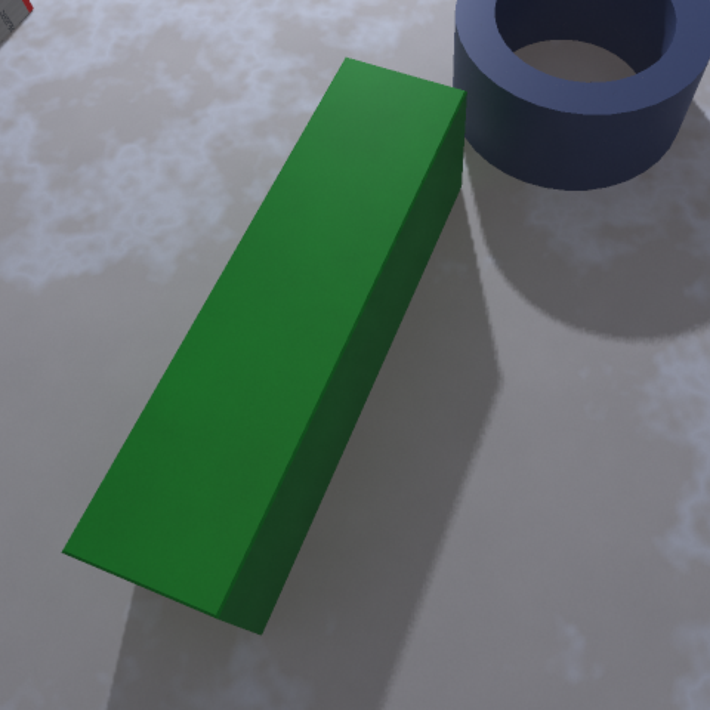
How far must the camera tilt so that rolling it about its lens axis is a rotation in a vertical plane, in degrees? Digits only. 65
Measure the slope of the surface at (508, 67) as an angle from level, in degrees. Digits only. 0
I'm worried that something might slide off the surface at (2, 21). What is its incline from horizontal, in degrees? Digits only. 90
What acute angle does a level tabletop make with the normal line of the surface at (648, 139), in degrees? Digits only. 0
